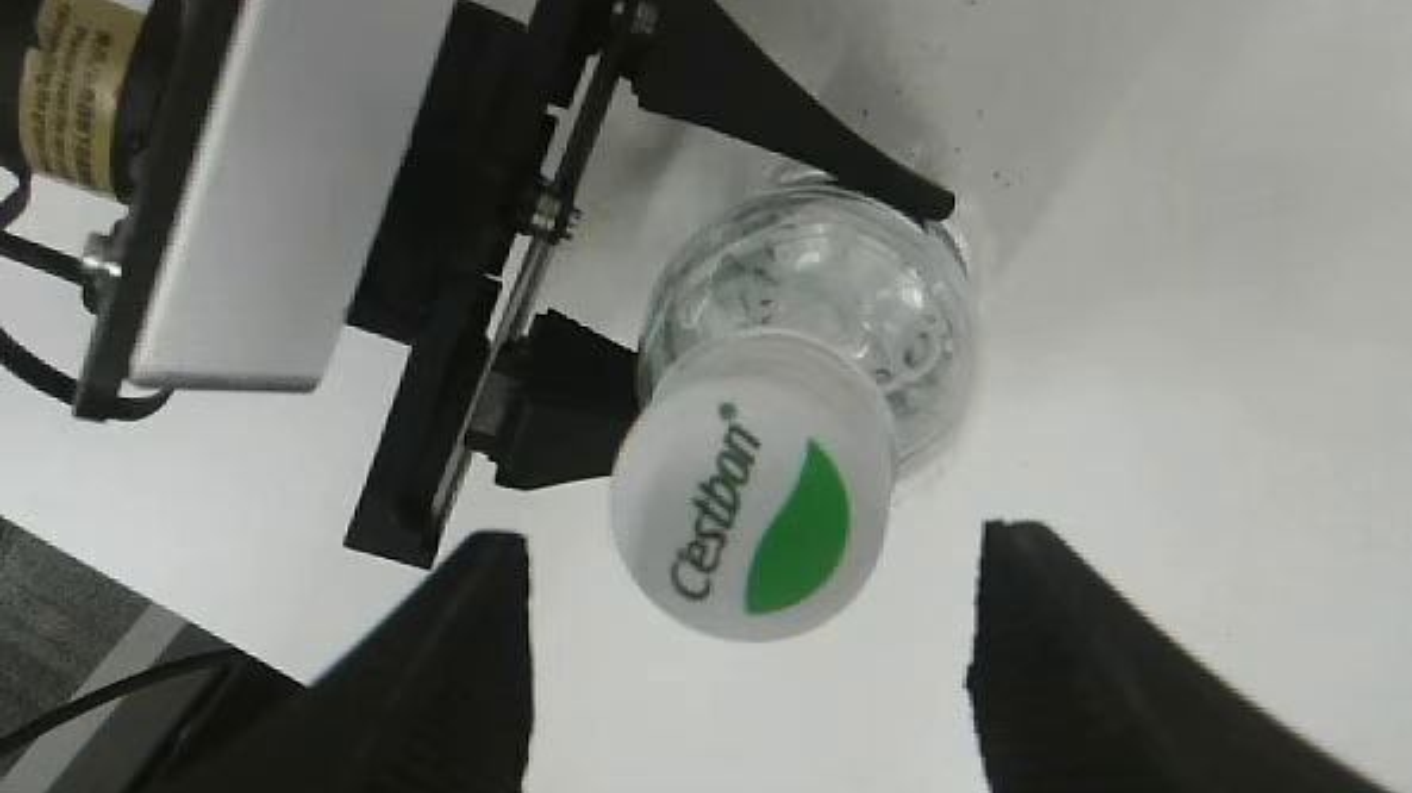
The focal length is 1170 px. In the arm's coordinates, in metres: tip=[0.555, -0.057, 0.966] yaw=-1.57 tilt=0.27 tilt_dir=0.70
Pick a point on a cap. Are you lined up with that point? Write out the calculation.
Cap: pixel (756, 517)
Spot straight below the gripper: (769, 581)
Offset right in the picture ≈ -0.002 m
Offset up in the picture ≈ 0.007 m
Picture right, in the arm's axes = (cos(yaw), sin(yaw)) = (cos(-1.57), sin(-1.57)) = (0.001, -1.000)
Picture up, in the arm's axes = (-sin(yaw), cos(yaw)) = (1.000, 0.001)
Move = offset right × picture right + offset up × picture up = -0.002 × (0.001, -1.000) + 0.007 × (1.000, 0.001) = (0.007, 0.002) m
New position = tip + move = (0.555, -0.057) + (0.007, 0.002) = (0.562, -0.055) m
Length of the move = √(0.007² + 0.002²) = 0.007 m
Lined up (within 0.02 m)? 0.007 < 0.02, so yes
